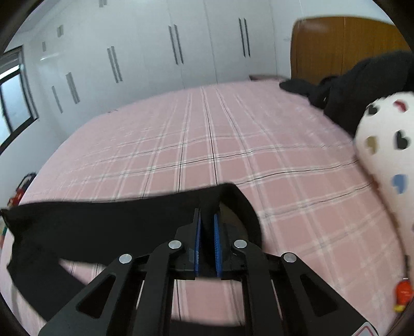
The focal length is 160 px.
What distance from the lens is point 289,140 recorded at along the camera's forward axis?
0.397 m

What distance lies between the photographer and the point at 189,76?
1.672m

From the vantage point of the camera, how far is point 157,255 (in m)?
0.072

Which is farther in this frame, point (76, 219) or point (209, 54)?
point (209, 54)

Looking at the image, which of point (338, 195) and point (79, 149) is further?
point (79, 149)

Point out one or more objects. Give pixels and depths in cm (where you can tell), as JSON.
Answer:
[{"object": "bed", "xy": [232, 144], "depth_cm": 41.4}, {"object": "wooden headboard", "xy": [341, 46]}, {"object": "white heart-patterned pillow", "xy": [387, 144]}, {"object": "pants", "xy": [90, 222], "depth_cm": 25.8}]

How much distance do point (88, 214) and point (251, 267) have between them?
0.357 meters

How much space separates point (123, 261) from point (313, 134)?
1.737 feet

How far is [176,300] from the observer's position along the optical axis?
6.69 inches

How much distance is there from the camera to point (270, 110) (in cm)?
56.5

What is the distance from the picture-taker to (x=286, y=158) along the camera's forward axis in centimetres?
34.7

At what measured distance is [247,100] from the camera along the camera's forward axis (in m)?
0.678

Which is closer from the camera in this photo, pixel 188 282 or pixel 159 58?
pixel 188 282

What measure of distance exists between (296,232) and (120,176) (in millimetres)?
424

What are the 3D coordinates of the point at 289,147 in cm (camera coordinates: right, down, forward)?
(20.9, -7.0, 37.7)

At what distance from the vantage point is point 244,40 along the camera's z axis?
1.397m

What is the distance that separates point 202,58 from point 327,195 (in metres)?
1.930

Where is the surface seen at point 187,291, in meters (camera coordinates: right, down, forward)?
(-0.029, 0.164, 0.181)
